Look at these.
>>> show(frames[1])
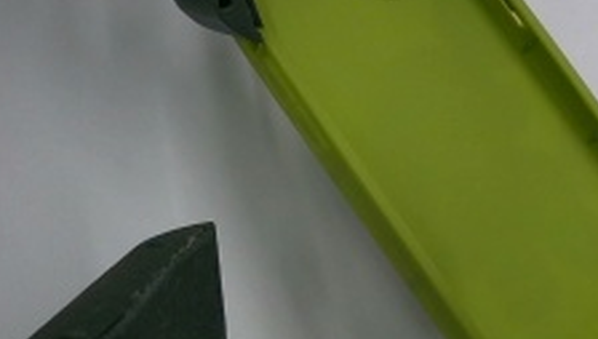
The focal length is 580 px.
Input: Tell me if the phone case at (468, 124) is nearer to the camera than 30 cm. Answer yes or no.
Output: Yes
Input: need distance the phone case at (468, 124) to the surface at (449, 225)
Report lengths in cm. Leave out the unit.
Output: 3
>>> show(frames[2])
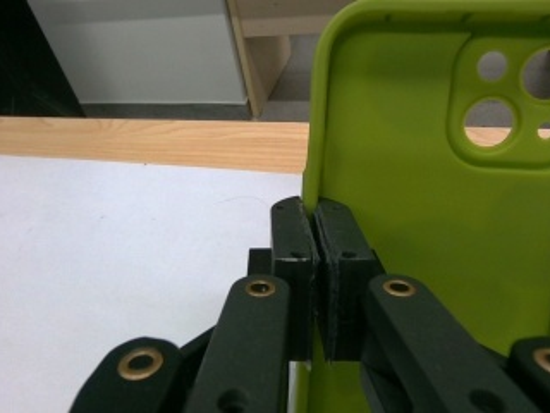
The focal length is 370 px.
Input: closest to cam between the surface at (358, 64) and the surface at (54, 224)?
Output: surface at (358, 64)
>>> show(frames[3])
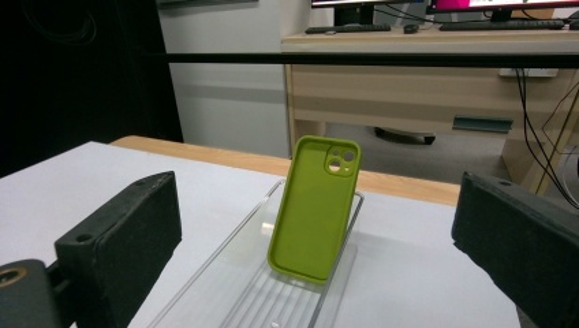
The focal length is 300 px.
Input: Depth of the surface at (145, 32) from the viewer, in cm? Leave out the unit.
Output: 144
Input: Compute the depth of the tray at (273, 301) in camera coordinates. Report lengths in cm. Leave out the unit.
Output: 28
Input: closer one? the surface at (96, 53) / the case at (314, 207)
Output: case at (314, 207)
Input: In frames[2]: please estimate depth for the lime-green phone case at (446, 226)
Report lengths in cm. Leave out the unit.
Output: 10
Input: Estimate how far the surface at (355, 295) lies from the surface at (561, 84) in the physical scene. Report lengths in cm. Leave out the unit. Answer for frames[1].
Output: 9
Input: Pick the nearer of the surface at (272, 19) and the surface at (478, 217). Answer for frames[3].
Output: surface at (478, 217)
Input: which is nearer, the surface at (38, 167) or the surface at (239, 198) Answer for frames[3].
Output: surface at (239, 198)
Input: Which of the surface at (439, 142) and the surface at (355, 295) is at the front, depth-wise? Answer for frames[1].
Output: surface at (439, 142)
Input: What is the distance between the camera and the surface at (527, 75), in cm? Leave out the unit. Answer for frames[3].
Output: 110
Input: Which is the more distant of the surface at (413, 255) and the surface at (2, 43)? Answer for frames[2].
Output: surface at (2, 43)
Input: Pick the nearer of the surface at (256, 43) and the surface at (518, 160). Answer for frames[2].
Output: surface at (518, 160)
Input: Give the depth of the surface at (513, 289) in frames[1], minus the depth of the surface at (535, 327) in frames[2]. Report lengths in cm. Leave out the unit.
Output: 3
